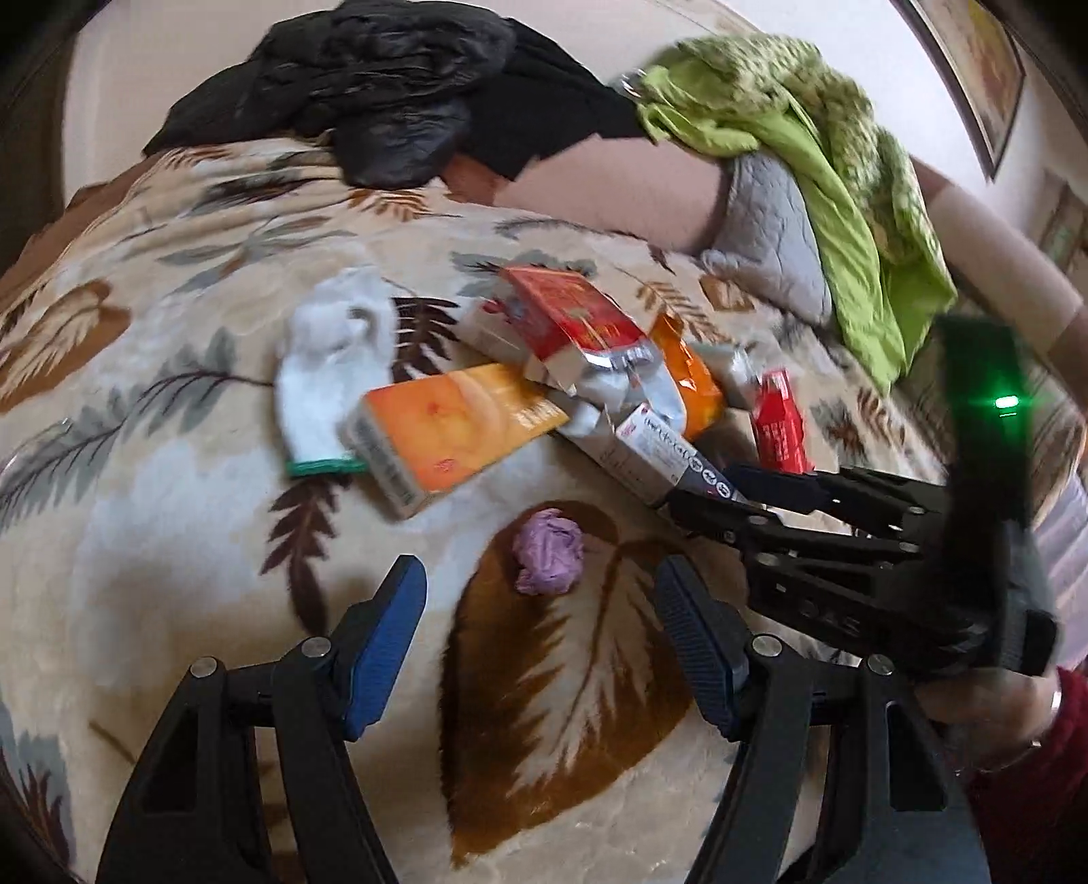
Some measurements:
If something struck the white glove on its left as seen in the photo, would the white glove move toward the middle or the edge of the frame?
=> The middle
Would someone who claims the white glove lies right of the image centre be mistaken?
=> Yes
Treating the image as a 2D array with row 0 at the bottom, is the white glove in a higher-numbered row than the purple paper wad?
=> Yes
